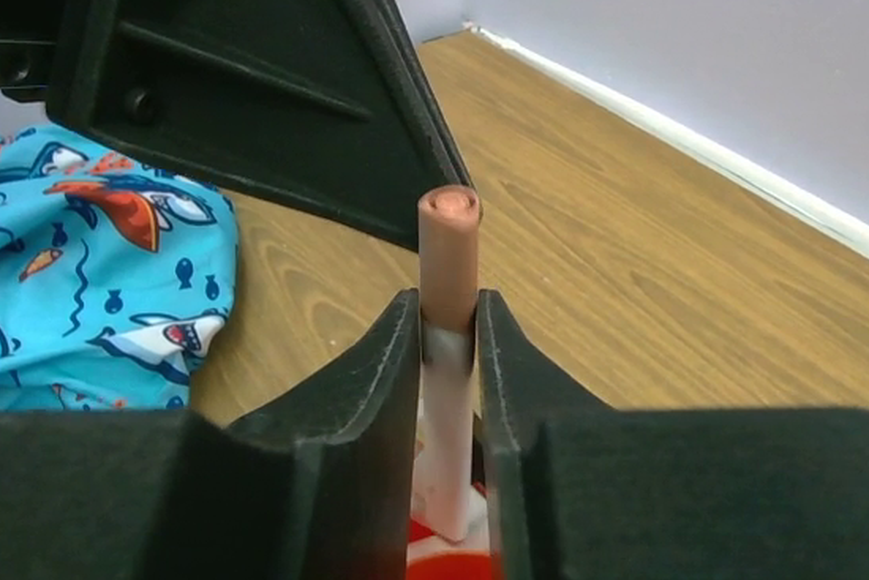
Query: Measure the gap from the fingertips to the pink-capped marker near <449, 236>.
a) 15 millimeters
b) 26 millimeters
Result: b) 26 millimeters
